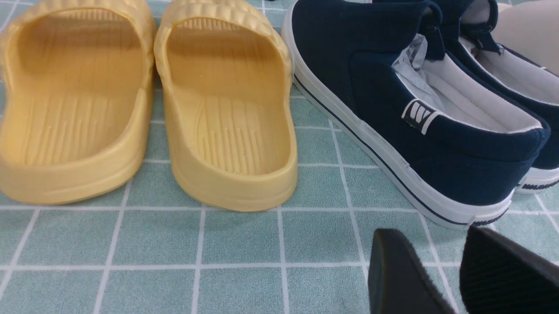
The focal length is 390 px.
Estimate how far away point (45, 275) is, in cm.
20.3
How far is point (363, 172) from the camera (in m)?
0.279
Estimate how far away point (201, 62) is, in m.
0.324
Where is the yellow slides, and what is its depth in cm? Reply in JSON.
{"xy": [226, 108], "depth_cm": 29.2}
